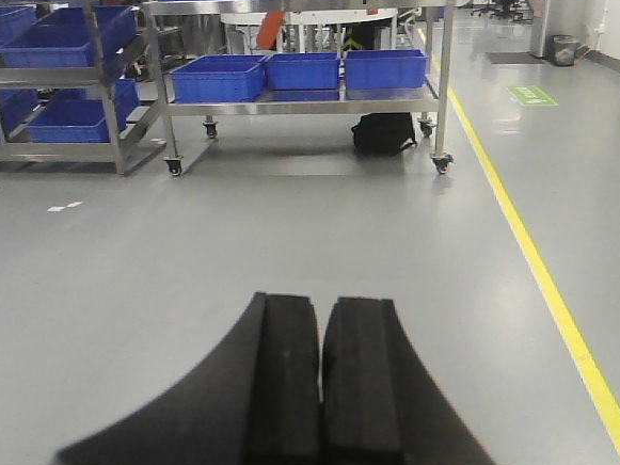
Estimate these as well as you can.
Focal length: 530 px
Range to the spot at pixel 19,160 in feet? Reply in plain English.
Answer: Relative to the camera, the spot at pixel 19,160 sits at a depth of 9.3 feet.
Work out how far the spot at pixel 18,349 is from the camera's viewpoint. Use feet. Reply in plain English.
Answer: The z-distance from the camera to the spot at pixel 18,349 is 5.0 feet.
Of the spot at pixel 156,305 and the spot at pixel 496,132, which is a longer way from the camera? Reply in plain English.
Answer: Between the spot at pixel 156,305 and the spot at pixel 496,132, the greater distance from the camera belongs to the spot at pixel 496,132.
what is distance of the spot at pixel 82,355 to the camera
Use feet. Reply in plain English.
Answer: The depth of the spot at pixel 82,355 is 4.9 feet.
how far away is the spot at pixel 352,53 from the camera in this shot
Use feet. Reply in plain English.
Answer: Looking through the camera, the spot at pixel 352,53 is about 9.8 feet away.
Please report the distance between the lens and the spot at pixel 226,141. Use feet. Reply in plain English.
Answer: The camera sees the spot at pixel 226,141 at a depth of 10.7 feet.
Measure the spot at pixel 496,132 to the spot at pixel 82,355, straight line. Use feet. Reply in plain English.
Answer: The segment joining the spot at pixel 496,132 and the spot at pixel 82,355 has a length of 9.0 feet.
